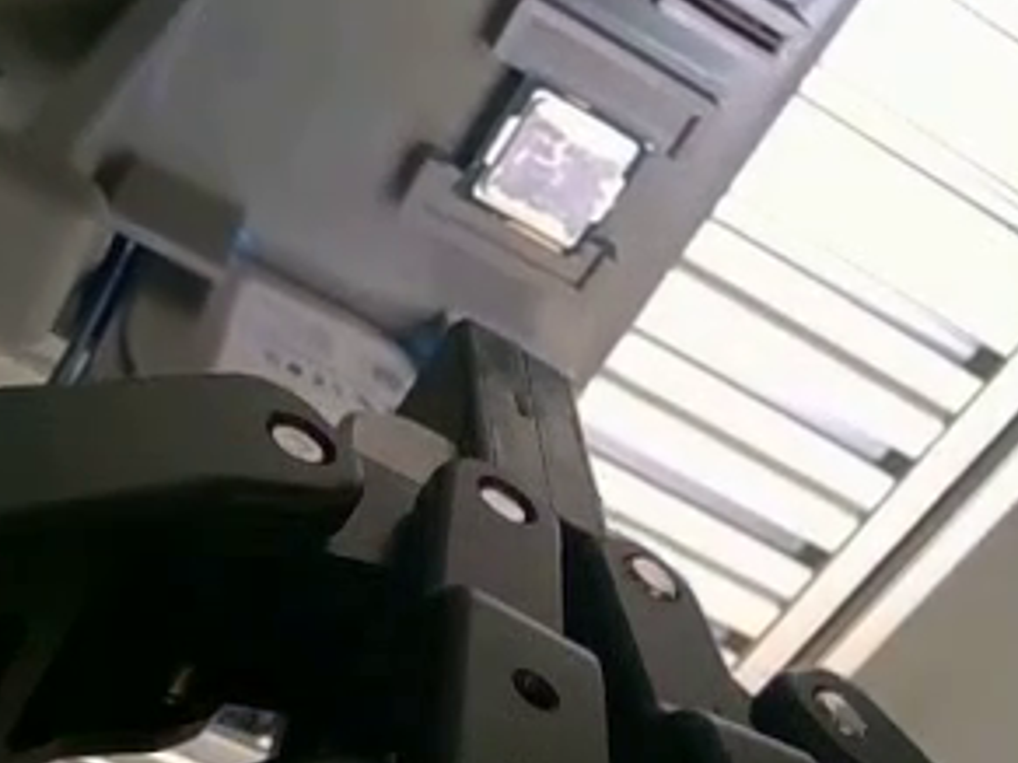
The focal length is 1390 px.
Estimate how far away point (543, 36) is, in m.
0.331
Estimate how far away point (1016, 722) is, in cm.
137.1
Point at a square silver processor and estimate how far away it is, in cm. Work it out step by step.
Location: (554, 166)
Endpoints: (495, 137), (614, 204)
Span in pixels = √((614 − 495)² + (204 − 137)²) = 137 px
Real span ≈ 3.4 cm
Depth = focal length × real span / span in pixels = 1390 × 3.4 / 137 = 34.5 cm
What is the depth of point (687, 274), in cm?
38.1
